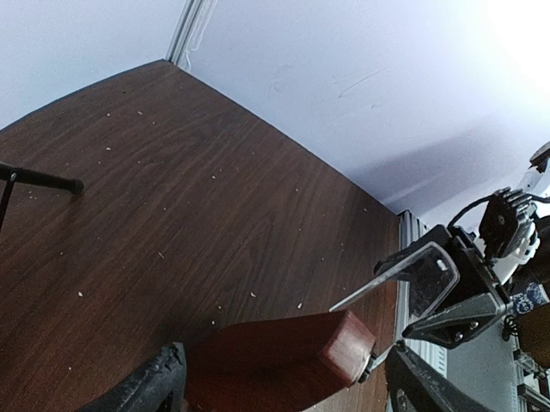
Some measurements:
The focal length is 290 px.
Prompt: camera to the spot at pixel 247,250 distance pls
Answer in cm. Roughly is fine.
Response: 39

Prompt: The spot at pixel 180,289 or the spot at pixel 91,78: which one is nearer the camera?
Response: spot at pixel 180,289

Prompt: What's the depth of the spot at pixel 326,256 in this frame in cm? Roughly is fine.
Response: 46

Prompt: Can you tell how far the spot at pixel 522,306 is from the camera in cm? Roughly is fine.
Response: 61

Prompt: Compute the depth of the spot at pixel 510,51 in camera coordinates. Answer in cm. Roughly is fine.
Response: 40

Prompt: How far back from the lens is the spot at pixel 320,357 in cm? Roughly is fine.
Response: 13

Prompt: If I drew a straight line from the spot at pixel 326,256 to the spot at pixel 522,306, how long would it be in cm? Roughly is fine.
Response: 67

